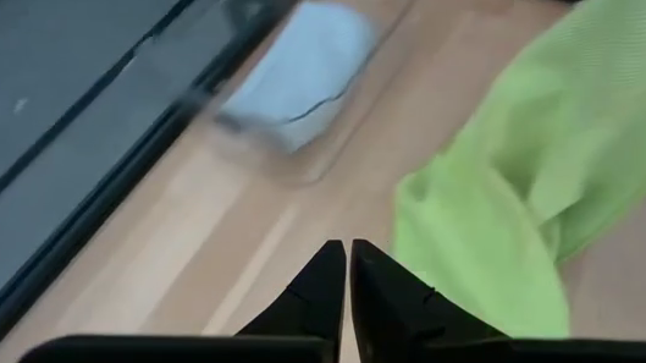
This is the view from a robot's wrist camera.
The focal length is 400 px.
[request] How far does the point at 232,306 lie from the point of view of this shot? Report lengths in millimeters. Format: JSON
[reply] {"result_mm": 314}
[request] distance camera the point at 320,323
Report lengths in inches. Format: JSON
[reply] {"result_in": 2.4}
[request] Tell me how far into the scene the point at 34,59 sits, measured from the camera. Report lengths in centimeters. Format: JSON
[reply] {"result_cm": 160.6}
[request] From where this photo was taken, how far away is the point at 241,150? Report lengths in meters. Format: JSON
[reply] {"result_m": 0.392}
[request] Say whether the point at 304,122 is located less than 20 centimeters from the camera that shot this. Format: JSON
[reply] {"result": false}
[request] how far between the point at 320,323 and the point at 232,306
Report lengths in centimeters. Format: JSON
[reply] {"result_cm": 27.5}
